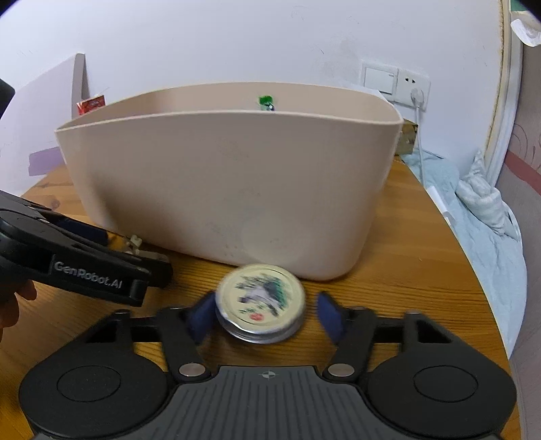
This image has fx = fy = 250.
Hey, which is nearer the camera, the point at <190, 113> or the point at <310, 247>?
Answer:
point at <190, 113>
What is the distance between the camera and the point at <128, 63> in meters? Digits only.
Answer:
0.492
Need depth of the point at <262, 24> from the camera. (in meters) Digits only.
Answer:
0.417
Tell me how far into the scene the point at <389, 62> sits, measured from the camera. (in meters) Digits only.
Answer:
0.423
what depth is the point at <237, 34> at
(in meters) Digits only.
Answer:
0.437
